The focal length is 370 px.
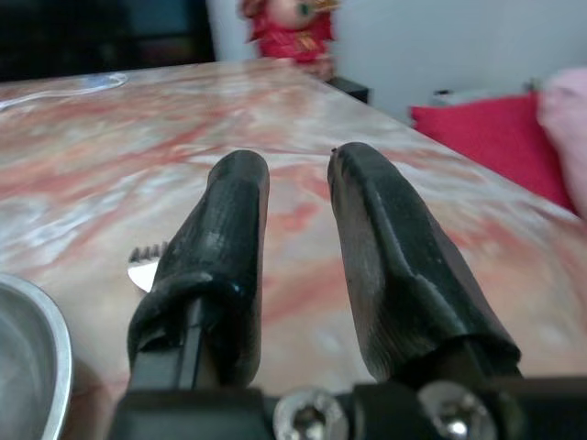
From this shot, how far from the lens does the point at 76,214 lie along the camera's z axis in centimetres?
30.8

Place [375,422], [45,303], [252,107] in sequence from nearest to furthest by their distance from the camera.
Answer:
[375,422]
[45,303]
[252,107]

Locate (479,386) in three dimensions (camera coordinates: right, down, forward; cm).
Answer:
(3.2, 2.9, 6.2)

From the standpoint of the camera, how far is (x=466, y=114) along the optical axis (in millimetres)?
835

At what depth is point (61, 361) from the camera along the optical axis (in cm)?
14.2

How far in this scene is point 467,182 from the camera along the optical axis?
32.7 cm

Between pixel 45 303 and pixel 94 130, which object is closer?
pixel 45 303

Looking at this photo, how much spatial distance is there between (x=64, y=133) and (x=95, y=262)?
340 mm

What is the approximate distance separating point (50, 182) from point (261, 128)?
245 millimetres

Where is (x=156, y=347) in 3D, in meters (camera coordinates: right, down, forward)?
(-0.026, 0.025, 0.069)

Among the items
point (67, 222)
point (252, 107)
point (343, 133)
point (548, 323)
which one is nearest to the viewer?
point (548, 323)

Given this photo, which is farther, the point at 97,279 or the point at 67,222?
the point at 67,222

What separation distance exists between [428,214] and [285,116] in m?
0.474

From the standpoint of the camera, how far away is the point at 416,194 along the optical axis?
7.5 cm

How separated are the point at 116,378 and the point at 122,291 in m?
0.065

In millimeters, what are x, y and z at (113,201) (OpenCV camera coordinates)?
(-159, -12, 325)

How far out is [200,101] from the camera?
2.076 feet

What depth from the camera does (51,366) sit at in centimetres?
14.2

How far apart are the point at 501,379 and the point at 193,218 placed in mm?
62

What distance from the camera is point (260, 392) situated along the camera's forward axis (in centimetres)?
5.7

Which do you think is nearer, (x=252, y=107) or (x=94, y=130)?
(x=94, y=130)

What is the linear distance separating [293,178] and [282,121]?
18.9 cm

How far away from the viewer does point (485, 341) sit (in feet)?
0.220
